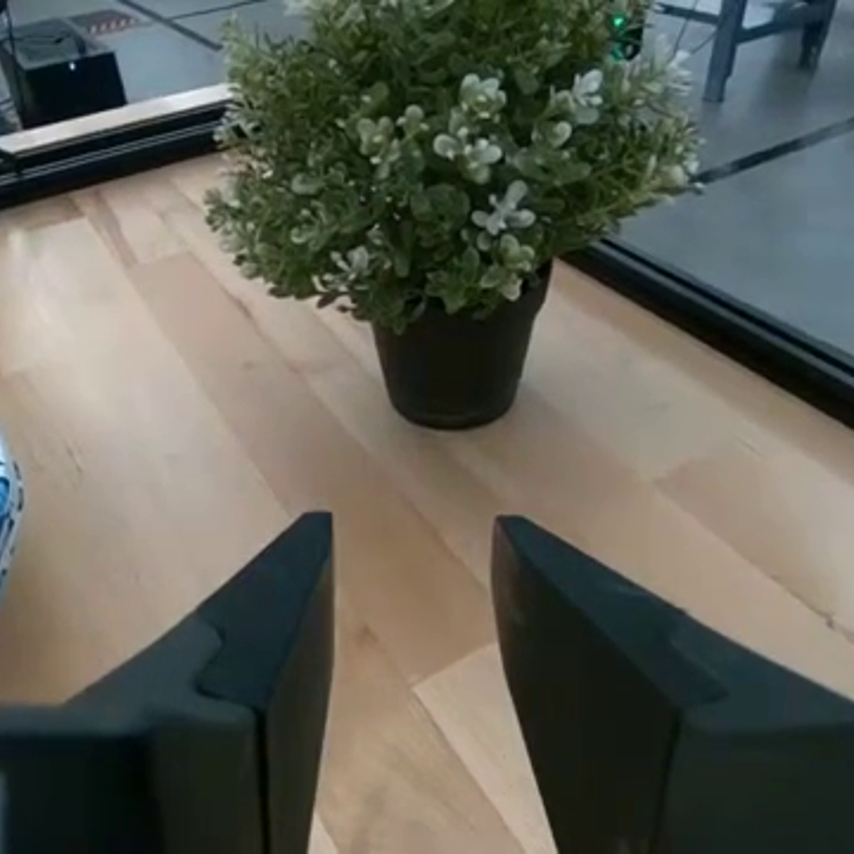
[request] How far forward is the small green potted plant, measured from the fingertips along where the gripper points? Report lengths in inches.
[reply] 6.2 in
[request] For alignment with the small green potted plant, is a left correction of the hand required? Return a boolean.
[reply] False
